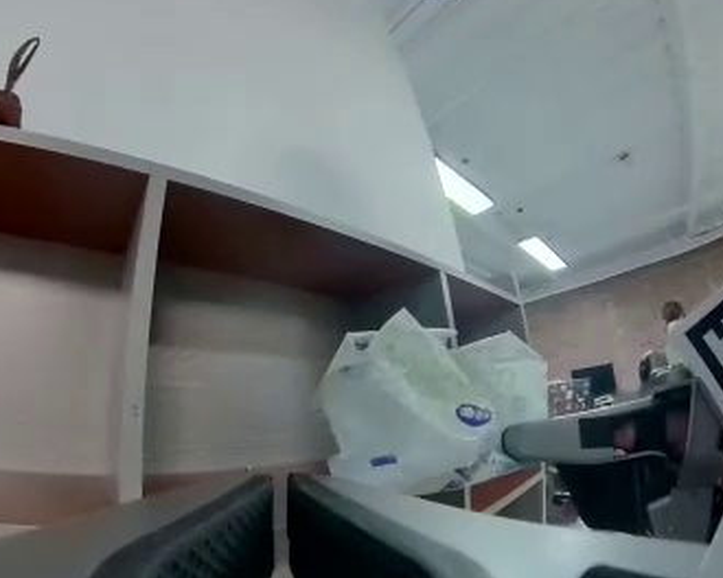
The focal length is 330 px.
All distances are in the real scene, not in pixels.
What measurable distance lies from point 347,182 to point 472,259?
161.83 inches

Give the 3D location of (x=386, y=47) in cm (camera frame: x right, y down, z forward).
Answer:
(12.1, -83.0, 103.7)

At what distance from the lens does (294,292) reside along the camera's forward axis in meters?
0.404

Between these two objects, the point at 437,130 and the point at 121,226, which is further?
the point at 437,130

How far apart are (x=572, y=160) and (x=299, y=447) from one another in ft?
10.976

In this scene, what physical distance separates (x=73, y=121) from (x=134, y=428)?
360 mm

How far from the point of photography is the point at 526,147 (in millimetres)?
2572

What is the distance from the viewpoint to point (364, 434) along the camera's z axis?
0.564 ft

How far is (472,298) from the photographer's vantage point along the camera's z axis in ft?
1.665

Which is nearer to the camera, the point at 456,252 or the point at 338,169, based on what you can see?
the point at 338,169

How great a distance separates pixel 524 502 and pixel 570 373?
209.96 inches

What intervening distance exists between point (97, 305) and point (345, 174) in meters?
0.448

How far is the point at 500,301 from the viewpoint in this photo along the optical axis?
1.753 ft

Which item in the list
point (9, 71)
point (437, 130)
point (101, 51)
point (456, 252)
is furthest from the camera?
point (437, 130)

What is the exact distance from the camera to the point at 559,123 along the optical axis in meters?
2.332

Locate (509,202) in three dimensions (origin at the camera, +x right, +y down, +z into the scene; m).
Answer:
(1.482, -0.857, 3.279)

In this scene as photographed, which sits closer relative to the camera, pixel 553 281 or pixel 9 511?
pixel 9 511

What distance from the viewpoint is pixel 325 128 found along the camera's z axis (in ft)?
1.896

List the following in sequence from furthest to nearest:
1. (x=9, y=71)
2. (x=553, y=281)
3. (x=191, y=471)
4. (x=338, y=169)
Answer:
(x=553, y=281) → (x=338, y=169) → (x=191, y=471) → (x=9, y=71)

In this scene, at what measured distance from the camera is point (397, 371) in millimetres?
182

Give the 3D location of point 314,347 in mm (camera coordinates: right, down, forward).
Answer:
(-57, 72, 401)

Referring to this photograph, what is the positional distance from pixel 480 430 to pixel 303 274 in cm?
24.6

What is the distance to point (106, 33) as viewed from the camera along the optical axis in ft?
1.051
